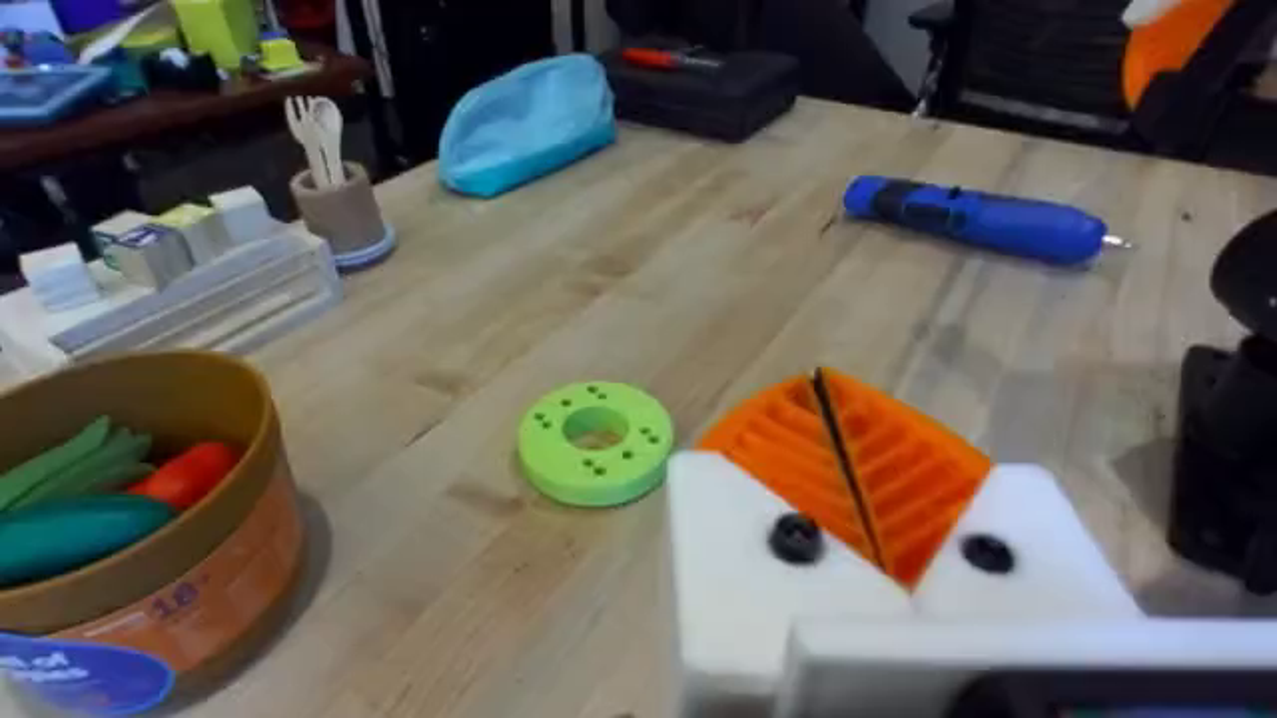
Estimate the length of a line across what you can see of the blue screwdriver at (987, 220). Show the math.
Actual size ≈ 4.0 cm
Edge pixels: (981, 245), (993, 197)
Size in the image = √((993 - 981)² + (245 - 197)²) = 49 px
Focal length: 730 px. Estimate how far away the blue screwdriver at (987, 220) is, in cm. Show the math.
Distance from the camera = focal length · actual size / size in the image = 730 · 4.0 / 49 = 59.6 cm
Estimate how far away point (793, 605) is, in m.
0.10
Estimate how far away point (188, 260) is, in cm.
49.2
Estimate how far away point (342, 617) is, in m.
0.34
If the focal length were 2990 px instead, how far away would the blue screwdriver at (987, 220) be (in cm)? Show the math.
Distance from the camera = focal length · actual size / size in the image = 2990 · 4.0 / 49 = 244.1 cm
